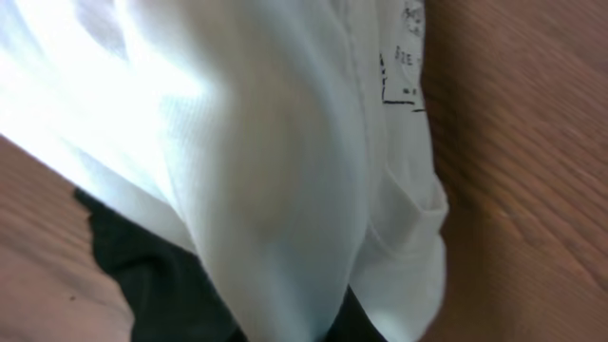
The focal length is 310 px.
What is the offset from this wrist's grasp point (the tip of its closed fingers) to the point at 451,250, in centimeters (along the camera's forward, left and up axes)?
(13.9, -11.2, -2.6)

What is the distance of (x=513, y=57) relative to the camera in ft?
0.769

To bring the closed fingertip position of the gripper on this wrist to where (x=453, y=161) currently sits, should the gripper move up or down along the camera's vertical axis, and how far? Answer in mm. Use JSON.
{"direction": "up", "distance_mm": 41}

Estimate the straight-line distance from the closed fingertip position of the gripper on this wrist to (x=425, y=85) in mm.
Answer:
190

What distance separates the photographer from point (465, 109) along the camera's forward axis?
9.17 inches

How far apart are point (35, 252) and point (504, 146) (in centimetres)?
35.1

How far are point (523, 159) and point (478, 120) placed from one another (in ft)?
0.156

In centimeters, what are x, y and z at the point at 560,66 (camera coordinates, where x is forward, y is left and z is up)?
(23.7, -19.7, 8.1)

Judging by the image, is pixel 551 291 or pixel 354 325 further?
pixel 551 291

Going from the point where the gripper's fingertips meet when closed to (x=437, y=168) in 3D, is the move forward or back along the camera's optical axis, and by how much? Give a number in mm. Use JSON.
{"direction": "forward", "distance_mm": 136}

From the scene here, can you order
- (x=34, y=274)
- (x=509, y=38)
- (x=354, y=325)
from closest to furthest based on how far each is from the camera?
(x=354, y=325), (x=34, y=274), (x=509, y=38)

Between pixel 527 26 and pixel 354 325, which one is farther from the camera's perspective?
pixel 527 26

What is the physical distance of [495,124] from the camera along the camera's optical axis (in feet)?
0.769

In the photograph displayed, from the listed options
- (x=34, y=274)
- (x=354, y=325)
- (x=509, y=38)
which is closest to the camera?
(x=354, y=325)

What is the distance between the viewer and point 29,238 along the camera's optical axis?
0.698ft

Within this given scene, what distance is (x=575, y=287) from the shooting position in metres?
0.241

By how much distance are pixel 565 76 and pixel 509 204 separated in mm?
109

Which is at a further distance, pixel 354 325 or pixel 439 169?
pixel 439 169

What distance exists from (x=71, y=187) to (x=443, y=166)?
26.8 cm

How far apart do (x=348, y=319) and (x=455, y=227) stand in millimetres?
203

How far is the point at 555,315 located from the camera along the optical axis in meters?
0.240

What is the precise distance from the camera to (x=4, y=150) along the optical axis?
210 mm

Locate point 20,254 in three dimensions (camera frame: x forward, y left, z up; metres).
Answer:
(0.213, 0.199, -0.058)

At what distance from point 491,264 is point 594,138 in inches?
5.04

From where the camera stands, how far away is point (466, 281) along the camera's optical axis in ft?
0.772

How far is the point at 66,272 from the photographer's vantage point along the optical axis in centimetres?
21.5

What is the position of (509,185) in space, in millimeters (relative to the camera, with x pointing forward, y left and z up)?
(236, -156, -11)
